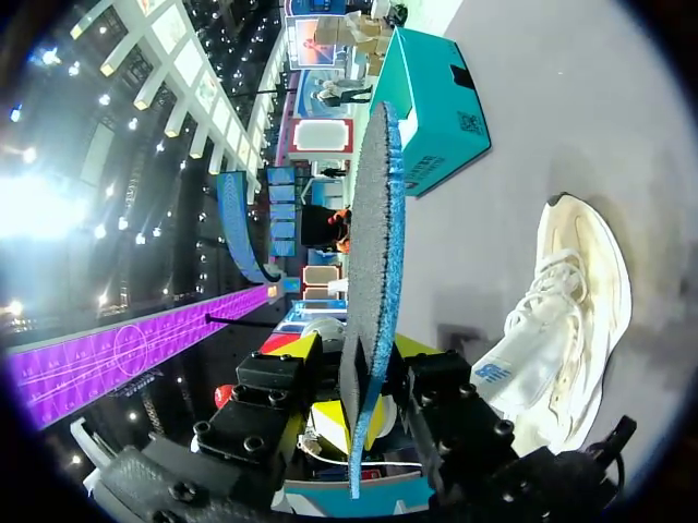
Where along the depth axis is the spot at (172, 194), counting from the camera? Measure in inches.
184 inches

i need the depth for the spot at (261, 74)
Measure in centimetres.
683 centimetres

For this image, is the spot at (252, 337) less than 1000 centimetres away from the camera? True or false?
True

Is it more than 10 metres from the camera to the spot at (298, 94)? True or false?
False

